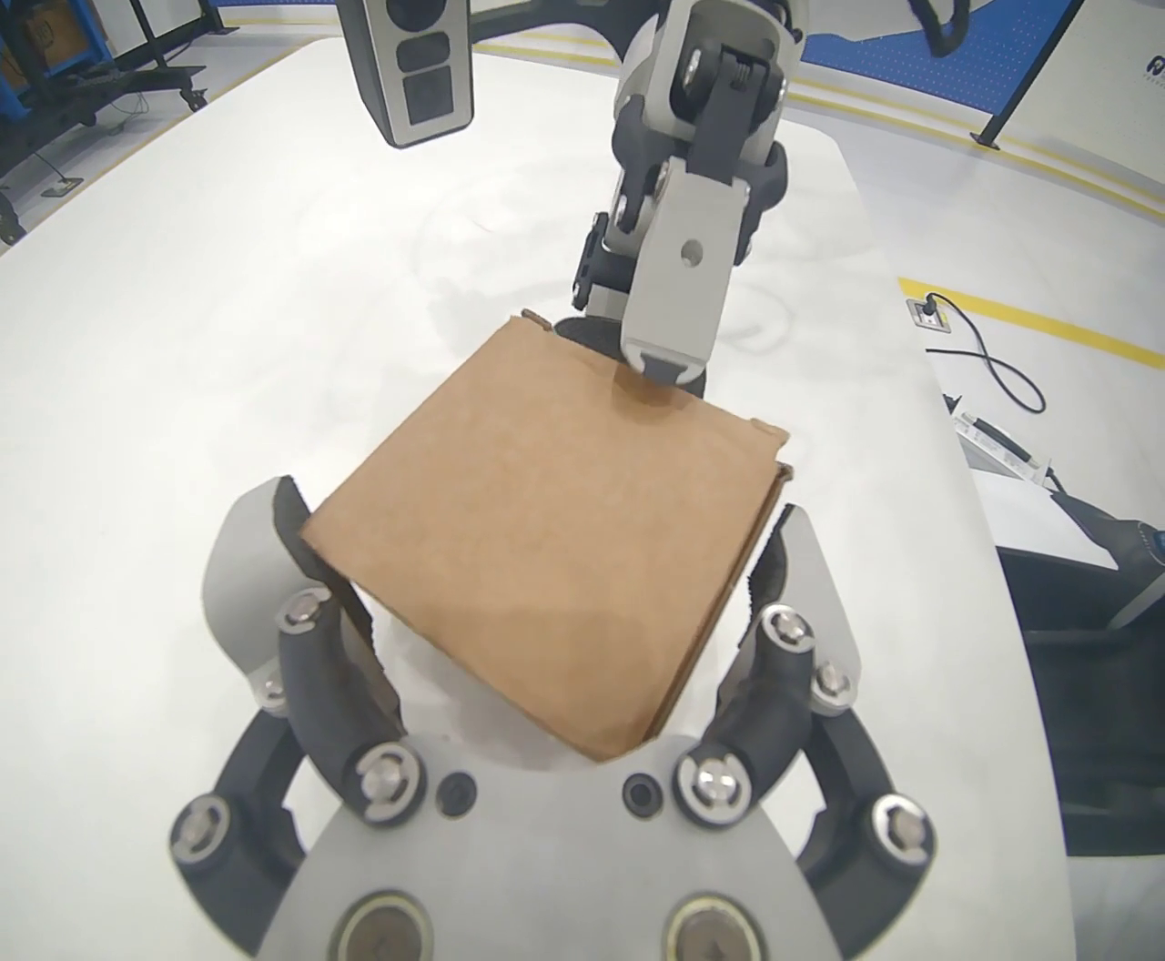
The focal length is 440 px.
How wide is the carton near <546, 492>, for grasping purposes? Approx. 8.3 centimetres.
